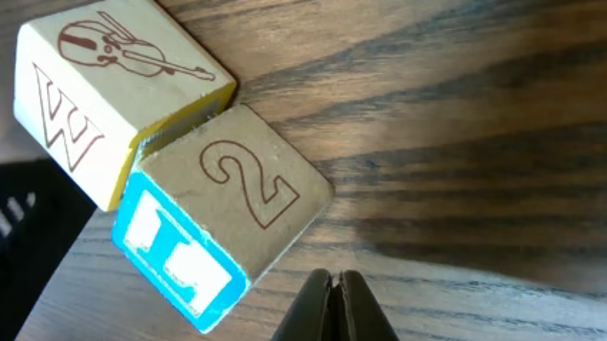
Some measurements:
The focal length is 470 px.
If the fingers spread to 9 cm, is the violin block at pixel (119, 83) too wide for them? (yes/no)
no
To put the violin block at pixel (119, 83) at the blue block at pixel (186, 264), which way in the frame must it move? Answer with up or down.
down
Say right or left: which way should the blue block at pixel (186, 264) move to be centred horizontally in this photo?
right
